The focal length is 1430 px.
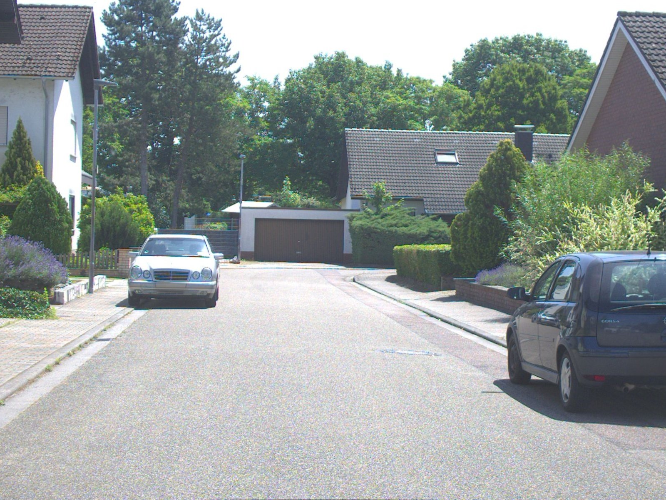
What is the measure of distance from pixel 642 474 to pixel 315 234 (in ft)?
204

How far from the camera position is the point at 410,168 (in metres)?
72.1

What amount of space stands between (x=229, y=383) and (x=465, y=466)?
5002mm

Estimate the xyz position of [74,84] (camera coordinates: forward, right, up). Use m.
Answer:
(49.69, -9.02, 5.74)

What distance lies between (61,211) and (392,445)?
34389 mm

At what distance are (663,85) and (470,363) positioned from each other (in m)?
15.4

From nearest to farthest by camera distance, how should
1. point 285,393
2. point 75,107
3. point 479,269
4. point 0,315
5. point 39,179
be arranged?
point 285,393
point 0,315
point 479,269
point 39,179
point 75,107

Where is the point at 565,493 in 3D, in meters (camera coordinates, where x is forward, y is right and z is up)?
(8.35, 1.36, -1.41)

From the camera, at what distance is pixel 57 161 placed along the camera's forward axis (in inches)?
1866

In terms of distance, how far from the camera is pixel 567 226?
2698cm

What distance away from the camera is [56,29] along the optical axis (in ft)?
163

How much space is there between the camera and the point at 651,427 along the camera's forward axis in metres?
11.7

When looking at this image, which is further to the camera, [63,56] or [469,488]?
[63,56]

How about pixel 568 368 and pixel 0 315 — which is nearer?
pixel 568 368

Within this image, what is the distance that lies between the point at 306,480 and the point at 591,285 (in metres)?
4.88

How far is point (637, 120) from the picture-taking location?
3238cm

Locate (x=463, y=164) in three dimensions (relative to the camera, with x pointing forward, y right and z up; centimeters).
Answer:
(7273, 665, 433)

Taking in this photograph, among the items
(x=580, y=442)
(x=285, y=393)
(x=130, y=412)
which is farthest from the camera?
(x=285, y=393)

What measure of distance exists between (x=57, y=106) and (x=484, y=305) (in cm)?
2192

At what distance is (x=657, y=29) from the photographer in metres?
30.6

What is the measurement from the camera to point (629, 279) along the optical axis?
12.7 metres

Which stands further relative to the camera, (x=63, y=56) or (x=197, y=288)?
(x=63, y=56)

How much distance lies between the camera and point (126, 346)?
1795cm
